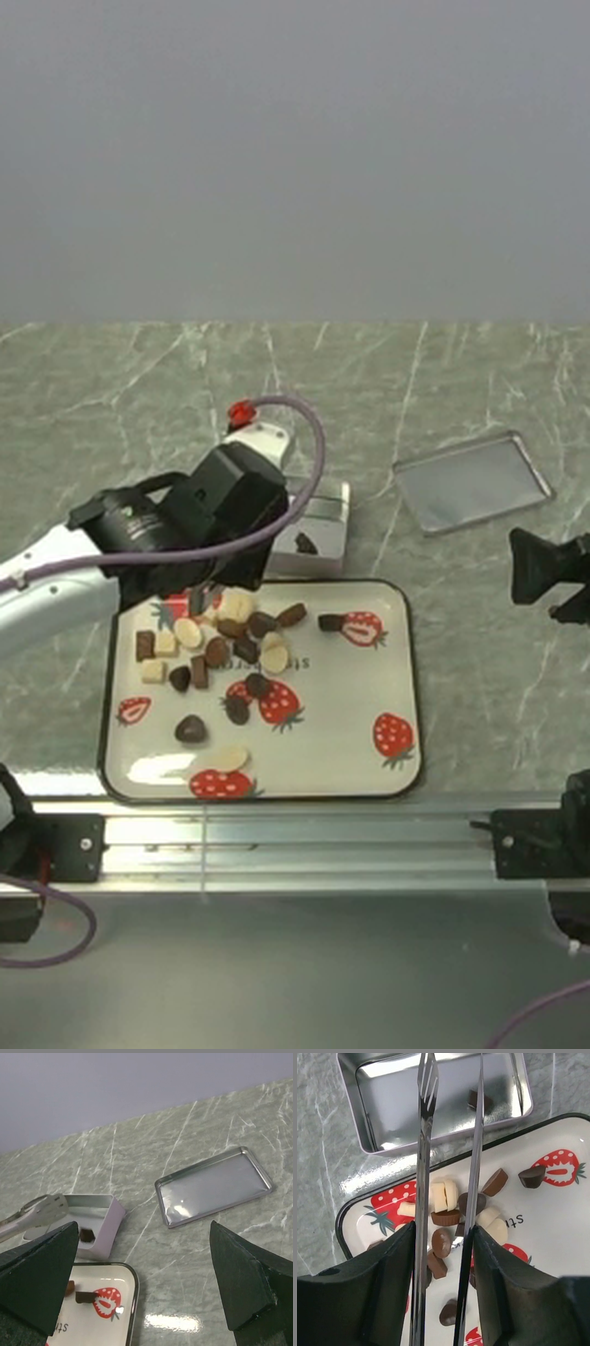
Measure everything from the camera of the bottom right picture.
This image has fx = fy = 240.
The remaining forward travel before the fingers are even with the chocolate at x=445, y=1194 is 4.3 inches.
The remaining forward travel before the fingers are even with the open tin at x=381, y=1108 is 7.8 inches.
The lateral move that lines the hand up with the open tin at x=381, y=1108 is 3.5 inches to the left.
